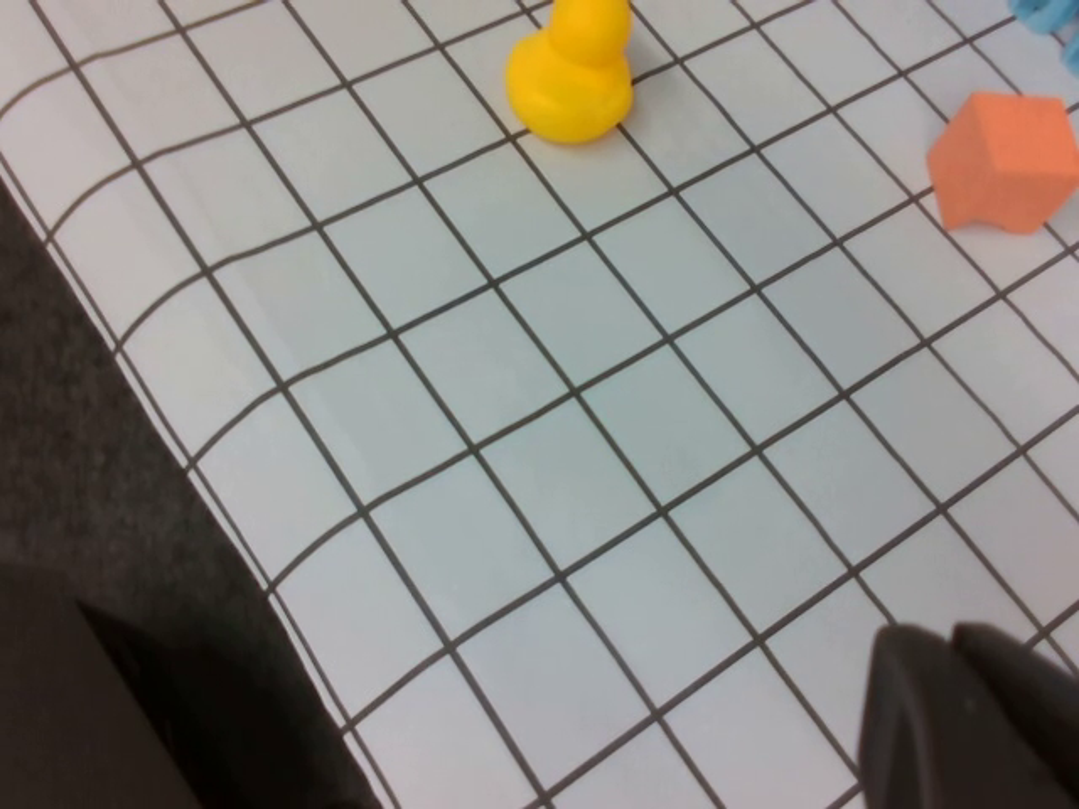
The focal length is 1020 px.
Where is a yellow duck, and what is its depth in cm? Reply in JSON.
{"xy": [567, 75], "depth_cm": 35.7}
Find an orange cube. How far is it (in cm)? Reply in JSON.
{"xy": [1002, 160], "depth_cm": 35.3}
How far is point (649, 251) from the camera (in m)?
0.360
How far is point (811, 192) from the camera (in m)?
0.381
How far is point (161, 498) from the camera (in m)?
1.192
